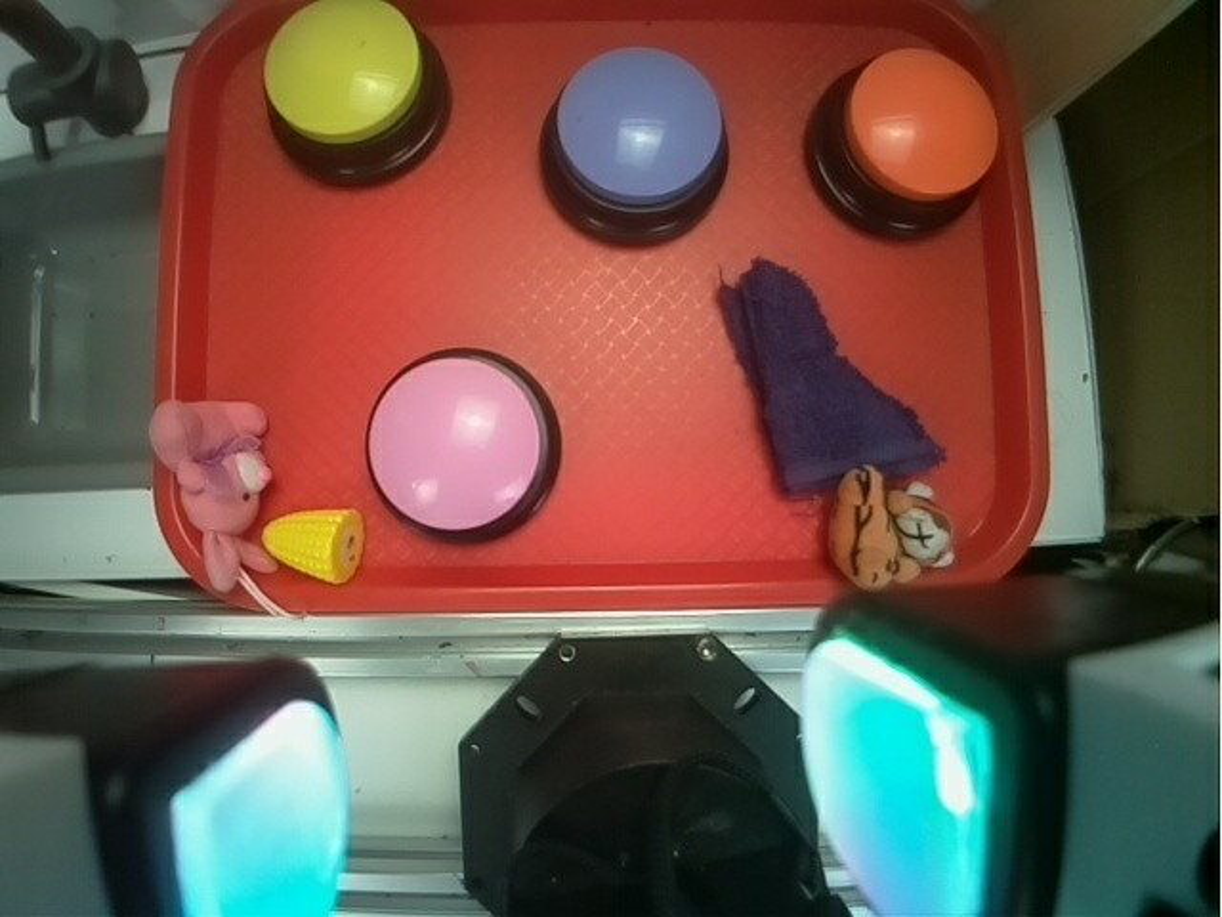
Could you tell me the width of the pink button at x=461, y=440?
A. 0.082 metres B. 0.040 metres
A.
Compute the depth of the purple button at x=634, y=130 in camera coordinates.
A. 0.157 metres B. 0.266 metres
B.
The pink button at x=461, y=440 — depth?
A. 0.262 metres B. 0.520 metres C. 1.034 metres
A.
